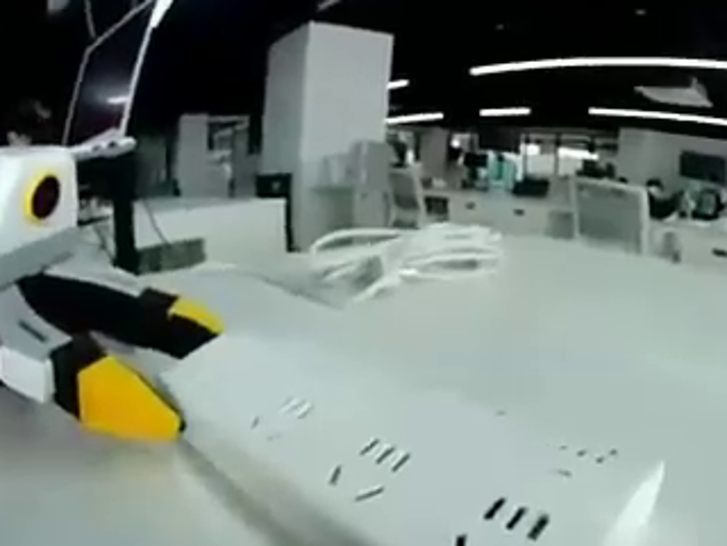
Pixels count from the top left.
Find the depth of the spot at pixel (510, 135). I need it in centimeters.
Roughly 512 centimeters
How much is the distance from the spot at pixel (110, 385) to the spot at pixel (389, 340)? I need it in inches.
Roughly 8 inches
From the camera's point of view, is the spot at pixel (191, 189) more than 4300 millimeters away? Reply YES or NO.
YES
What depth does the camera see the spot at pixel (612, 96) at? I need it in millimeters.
Roughly 4531 millimeters
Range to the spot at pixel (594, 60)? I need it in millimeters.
Roughly 4090 millimeters
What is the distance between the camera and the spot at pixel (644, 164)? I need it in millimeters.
Roughly 4384 millimeters
